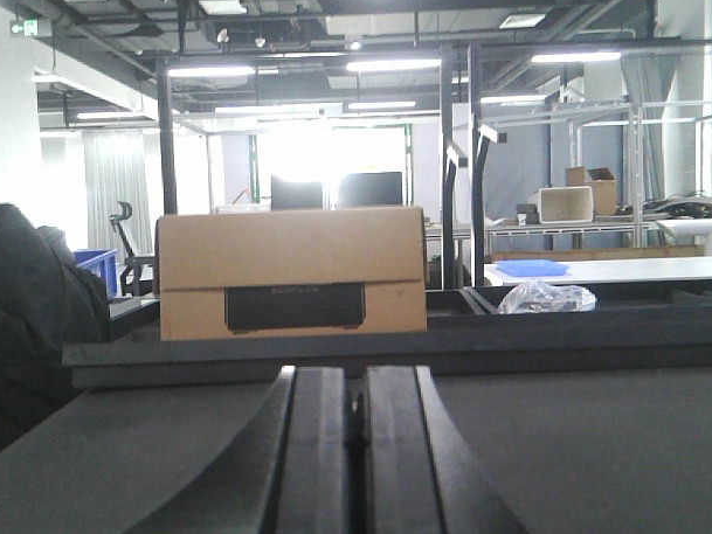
Q: Need the farther of the crumpled plastic bag near (546, 298) and the dark printed panel near (296, 307) from the camera.
A: The crumpled plastic bag.
Q: If I drew a straight line from the dark printed panel near (296, 307) to the crumpled plastic bag near (546, 298), how long would it be?
A: 98.8 cm.
Q: Which lies at the greater depth: the spot at pixel (688, 348) or the spot at pixel (408, 385)?
A: The spot at pixel (688, 348).
Q: So how far away from us is the spot at pixel (78, 457) in this picture?
A: 74.9 cm.
Q: Range to the spot at pixel (332, 310)?
A: 100.6 cm.
Q: What is the depth value of the spot at pixel (540, 375)?
A: 98.3 cm.
Q: Depth to the spot at pixel (36, 370), please.
A: 108.3 cm.
Q: I want to know how far the spot at pixel (28, 231) is from the camera.
A: 115.7 cm.
